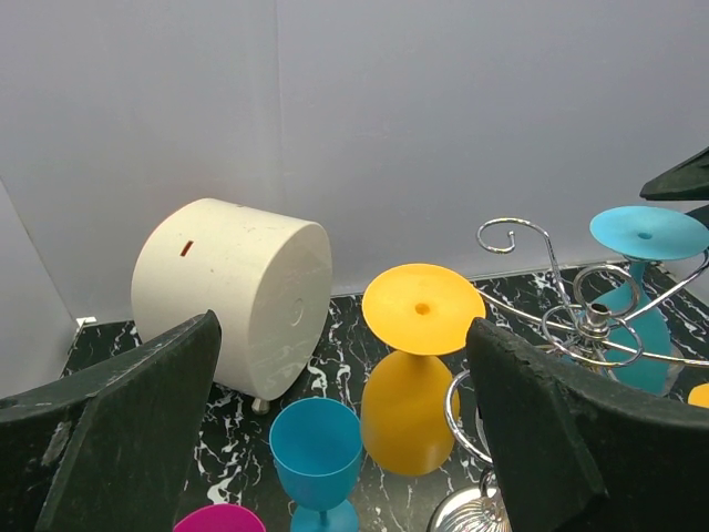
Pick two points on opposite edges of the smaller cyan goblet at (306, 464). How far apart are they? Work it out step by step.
Physical size ~ 7.4 cm
Endpoints: (274, 464), (360, 464)
Size in the image = 360 - 274 = 86 px
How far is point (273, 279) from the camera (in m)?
0.49
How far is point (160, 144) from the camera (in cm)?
64.3
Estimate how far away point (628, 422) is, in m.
0.06
